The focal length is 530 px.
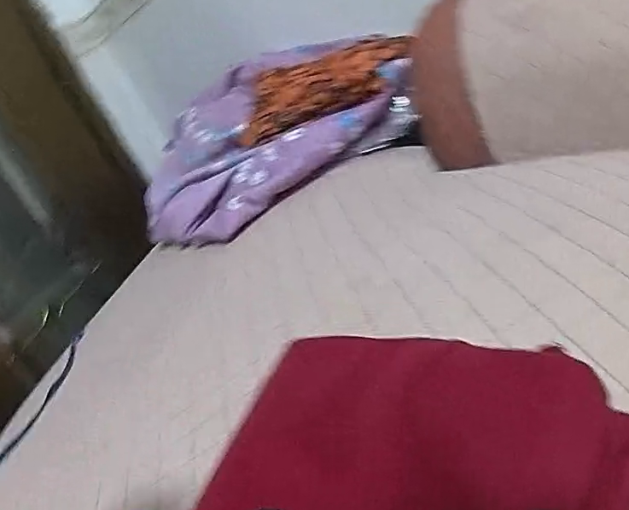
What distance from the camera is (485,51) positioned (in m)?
0.563

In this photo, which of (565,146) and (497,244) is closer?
(497,244)

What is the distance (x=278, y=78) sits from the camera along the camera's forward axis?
912mm

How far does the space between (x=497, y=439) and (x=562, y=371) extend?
0.043m

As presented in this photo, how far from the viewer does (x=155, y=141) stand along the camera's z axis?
1.295m

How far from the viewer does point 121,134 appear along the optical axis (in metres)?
1.228

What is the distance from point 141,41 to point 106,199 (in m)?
0.389

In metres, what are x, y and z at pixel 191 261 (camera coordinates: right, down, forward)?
(-0.176, 0.004, 0.741)

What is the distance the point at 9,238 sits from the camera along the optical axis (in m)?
1.008

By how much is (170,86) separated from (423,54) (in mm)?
754

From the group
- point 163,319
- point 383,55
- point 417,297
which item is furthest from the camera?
point 383,55

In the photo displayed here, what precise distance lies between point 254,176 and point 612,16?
1.615 feet

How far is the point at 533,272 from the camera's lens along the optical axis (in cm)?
35.7

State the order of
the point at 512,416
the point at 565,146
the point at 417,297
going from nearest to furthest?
the point at 512,416, the point at 417,297, the point at 565,146

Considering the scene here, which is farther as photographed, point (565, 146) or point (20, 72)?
point (20, 72)

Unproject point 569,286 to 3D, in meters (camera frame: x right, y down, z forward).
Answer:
(0.172, 0.016, 0.326)

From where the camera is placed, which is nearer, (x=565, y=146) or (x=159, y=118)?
(x=565, y=146)

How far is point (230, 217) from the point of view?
2.319 feet

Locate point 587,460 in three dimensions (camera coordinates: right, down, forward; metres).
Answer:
(0.096, 0.070, 0.156)

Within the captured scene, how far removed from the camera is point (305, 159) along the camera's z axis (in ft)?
2.309

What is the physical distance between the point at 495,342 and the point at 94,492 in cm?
35.1

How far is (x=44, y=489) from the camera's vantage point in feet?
1.466

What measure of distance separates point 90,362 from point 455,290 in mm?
500
